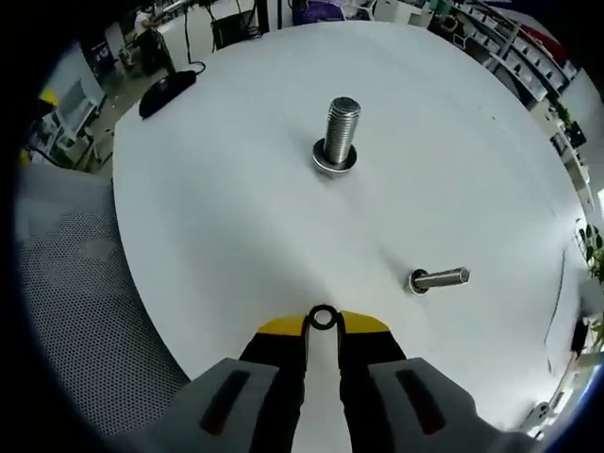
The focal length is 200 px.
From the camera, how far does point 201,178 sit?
0.163 metres

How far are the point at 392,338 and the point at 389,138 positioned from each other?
0.184 m

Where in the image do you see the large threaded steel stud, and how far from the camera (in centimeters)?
(340, 132), 12.1 centimeters

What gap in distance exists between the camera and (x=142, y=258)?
0.138m

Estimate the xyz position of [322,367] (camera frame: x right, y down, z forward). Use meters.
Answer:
(0.006, 0.103, 0.120)

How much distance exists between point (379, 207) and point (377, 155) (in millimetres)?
54

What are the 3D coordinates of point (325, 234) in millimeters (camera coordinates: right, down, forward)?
(9, 6, 150)

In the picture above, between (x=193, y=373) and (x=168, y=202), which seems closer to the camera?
(x=193, y=373)

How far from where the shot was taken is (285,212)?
15.4cm

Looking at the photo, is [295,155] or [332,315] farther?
[295,155]

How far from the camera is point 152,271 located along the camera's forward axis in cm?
13.5

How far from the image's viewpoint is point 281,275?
140mm

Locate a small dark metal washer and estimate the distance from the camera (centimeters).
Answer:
[322, 317], 12.8 centimeters

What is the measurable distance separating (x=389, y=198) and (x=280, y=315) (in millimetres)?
127

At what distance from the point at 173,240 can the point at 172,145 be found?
0.393 ft

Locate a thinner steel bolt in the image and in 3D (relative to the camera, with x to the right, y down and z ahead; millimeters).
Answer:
(440, 278), at (77, 32, 101)

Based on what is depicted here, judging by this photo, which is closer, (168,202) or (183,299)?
(183,299)

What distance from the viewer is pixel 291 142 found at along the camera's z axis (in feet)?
0.576

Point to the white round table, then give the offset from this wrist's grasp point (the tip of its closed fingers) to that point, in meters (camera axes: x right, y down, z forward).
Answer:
[236,217], offset (-0.073, -0.063, 0.025)

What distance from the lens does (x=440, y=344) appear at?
123 millimetres

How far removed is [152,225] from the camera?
0.148 meters
